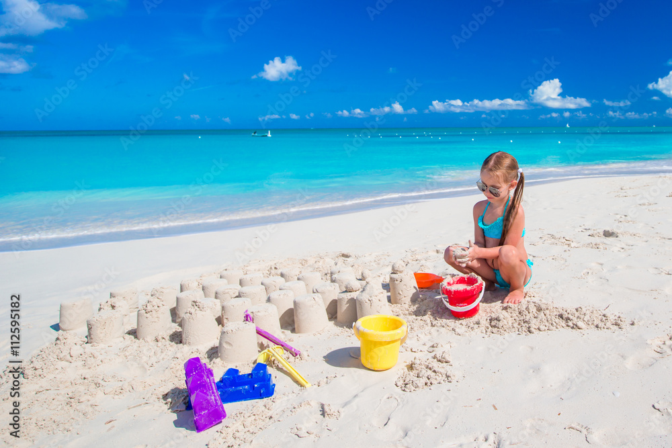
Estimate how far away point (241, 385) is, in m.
2.648
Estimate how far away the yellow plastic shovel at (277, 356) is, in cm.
297.1
